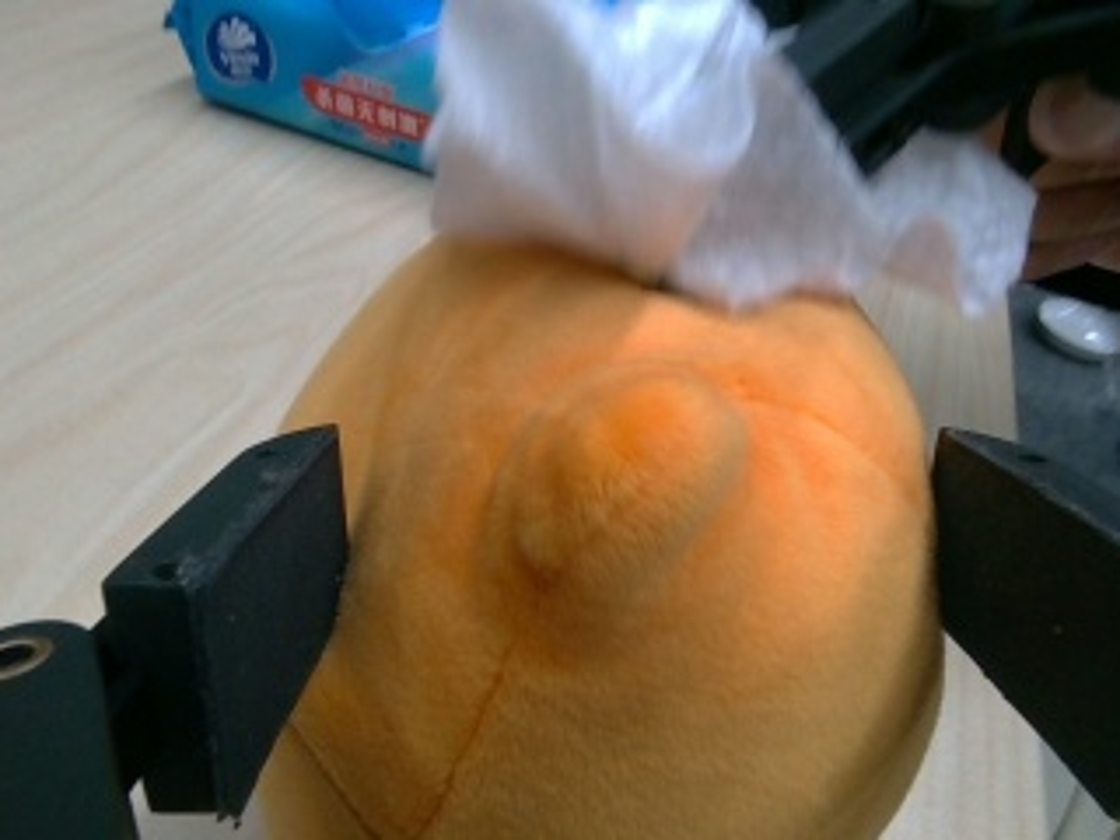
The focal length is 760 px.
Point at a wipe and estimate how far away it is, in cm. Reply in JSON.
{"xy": [635, 141], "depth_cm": 7.7}
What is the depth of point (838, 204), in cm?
9.2
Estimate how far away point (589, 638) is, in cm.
7.7
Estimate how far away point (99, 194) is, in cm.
28.5
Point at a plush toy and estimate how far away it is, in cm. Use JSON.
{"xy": [631, 659], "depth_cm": 7.9}
